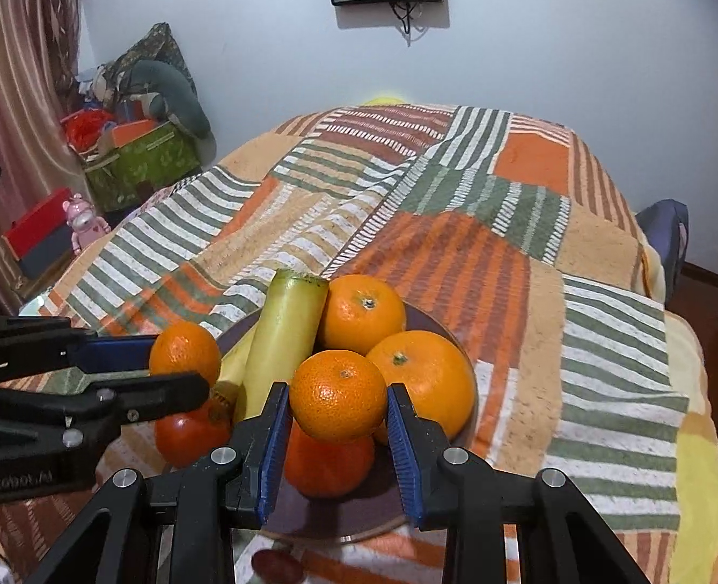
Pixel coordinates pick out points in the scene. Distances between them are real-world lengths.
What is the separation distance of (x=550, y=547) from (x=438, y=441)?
0.04 m

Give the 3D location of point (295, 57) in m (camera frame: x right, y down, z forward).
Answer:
(-0.234, -0.961, 1.088)

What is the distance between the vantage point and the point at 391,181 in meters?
0.39

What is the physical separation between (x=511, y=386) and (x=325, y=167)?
379mm

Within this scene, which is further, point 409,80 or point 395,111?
point 409,80

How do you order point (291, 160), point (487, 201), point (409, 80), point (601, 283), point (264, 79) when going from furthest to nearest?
point (264, 79), point (409, 80), point (291, 160), point (487, 201), point (601, 283)

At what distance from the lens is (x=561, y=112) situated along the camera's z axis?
3.104ft

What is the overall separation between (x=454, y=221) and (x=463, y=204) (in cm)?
4.8

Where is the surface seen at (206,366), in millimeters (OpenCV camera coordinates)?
(-68, 33, 135)

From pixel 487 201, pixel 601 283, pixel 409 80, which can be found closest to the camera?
pixel 601 283

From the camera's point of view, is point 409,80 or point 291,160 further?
point 409,80

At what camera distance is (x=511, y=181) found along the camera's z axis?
395 mm

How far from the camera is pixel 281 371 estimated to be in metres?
0.17

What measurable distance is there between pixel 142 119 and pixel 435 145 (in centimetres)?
141.4

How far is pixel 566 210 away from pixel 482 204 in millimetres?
120

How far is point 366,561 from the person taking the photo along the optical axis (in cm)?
12.6

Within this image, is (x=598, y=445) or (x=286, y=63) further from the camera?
(x=286, y=63)

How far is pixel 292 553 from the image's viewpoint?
13.2 centimetres

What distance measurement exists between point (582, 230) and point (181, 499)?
44.0 centimetres

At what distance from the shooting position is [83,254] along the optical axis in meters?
0.33

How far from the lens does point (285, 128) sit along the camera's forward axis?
516mm

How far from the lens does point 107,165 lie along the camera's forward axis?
109.1 centimetres

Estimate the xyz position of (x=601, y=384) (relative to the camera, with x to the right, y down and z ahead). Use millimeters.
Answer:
(181, 63, 189)
